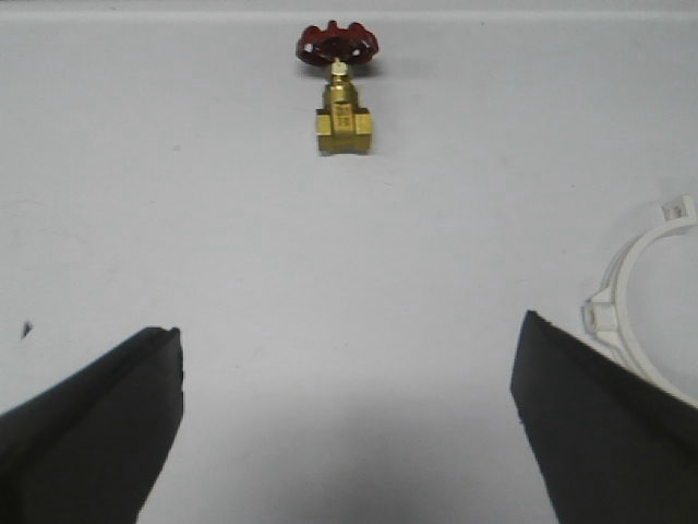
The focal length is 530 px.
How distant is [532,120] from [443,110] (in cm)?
6.1

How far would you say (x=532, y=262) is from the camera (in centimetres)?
33.2

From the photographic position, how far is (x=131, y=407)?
0.310 feet

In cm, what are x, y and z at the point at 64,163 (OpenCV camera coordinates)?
(-18.0, -4.7, 34.0)

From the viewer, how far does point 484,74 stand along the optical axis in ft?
1.24

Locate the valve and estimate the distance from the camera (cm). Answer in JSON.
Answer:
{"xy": [343, 92], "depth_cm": 33.8}

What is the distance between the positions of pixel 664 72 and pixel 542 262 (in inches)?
6.93

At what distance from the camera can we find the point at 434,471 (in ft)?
0.95

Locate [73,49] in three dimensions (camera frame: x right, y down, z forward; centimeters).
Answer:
(-18.9, -12.8, 36.9)

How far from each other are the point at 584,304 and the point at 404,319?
0.11m

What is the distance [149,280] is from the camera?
12.51 inches

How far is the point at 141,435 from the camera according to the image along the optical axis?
0.323 ft

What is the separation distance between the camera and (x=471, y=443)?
29.5cm

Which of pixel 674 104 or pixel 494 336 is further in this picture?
pixel 674 104

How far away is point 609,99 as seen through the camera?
37.4cm

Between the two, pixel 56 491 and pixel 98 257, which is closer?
pixel 56 491

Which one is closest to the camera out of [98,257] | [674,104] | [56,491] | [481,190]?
[56,491]

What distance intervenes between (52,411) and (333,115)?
0.28 meters
